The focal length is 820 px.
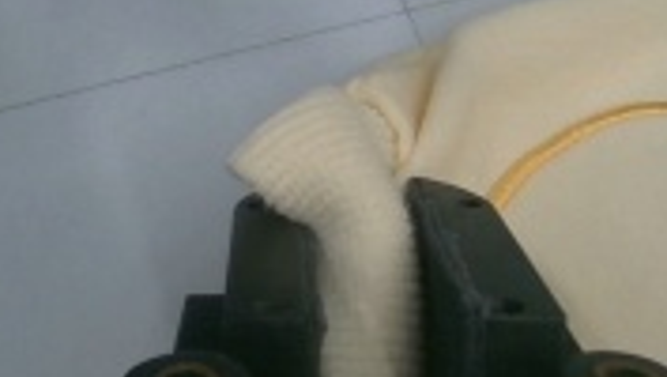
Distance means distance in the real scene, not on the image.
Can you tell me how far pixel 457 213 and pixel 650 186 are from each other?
1.05 inches

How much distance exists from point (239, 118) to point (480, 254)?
0.223 ft

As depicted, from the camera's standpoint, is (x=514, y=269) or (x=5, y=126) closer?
(x=514, y=269)

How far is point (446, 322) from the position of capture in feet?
0.257

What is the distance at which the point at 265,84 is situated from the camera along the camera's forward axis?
14.2cm

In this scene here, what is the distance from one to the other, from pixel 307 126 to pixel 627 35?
50 mm

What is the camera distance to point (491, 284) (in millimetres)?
76

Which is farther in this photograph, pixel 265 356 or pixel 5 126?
pixel 5 126

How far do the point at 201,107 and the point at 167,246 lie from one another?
26 mm

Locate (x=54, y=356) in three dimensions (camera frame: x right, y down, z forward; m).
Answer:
(-0.042, 0.025, 0.121)

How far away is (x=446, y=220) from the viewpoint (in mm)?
88

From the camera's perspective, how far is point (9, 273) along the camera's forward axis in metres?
0.125

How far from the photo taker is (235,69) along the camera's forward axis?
14.3 centimetres

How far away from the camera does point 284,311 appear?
7.5 centimetres

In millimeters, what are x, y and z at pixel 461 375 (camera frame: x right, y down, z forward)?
(11, 17, 73)

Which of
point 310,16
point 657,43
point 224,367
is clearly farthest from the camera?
point 310,16

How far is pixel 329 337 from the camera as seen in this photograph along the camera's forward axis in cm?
8.4

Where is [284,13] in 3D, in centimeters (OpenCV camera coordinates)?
(-0.9, -3.2, 14.8)

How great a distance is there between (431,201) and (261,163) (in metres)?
0.020

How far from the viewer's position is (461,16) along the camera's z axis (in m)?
0.150

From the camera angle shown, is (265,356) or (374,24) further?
(374,24)

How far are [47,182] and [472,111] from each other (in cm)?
7.1

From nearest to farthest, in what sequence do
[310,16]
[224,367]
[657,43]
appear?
[224,367]
[657,43]
[310,16]
